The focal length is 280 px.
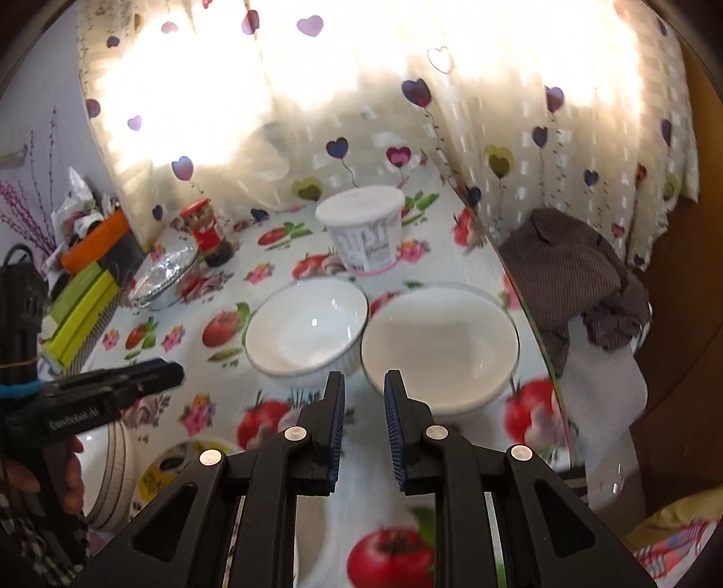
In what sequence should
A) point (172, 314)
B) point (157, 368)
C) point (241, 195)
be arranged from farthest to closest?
point (241, 195) > point (172, 314) > point (157, 368)

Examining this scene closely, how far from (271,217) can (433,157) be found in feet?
1.288

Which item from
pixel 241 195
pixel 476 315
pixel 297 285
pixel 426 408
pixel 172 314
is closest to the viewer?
pixel 426 408

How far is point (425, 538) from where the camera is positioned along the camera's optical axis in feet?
0.470

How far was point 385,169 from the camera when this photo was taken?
1.724ft

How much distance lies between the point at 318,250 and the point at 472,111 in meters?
0.390

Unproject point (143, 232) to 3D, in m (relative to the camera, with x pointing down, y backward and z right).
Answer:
(-0.191, -0.530, -0.551)

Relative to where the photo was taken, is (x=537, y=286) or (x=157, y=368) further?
(x=537, y=286)

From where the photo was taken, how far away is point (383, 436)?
212 mm

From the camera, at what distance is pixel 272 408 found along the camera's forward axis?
0.830ft

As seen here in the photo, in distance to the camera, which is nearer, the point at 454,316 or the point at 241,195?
the point at 454,316

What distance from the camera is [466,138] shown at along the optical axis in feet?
1.291

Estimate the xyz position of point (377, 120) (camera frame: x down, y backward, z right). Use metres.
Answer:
(-0.362, -0.451, 0.033)

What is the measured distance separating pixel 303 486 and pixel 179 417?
0.959 ft

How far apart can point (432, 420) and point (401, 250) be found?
332 mm

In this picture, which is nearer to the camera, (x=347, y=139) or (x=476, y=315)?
(x=476, y=315)

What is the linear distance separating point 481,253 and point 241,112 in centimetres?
53.0

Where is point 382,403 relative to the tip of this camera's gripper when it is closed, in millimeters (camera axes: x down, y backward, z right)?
(47, -105, 19)

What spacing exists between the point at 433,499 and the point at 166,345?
42.3cm

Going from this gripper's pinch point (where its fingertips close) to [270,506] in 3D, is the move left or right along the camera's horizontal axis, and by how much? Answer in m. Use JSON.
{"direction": "left", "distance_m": 0.022}

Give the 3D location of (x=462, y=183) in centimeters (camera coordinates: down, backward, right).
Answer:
(-24.4, -48.2, 20.0)

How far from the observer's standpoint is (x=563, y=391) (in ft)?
1.308

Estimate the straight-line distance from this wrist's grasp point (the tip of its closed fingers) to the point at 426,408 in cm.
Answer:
4.2

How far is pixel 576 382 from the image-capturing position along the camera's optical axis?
0.387 metres

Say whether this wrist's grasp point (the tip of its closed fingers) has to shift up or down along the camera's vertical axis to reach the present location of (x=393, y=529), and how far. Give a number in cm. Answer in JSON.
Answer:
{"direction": "down", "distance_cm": 12.4}

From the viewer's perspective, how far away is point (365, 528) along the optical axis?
0.519 feet

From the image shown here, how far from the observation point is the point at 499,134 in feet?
1.359
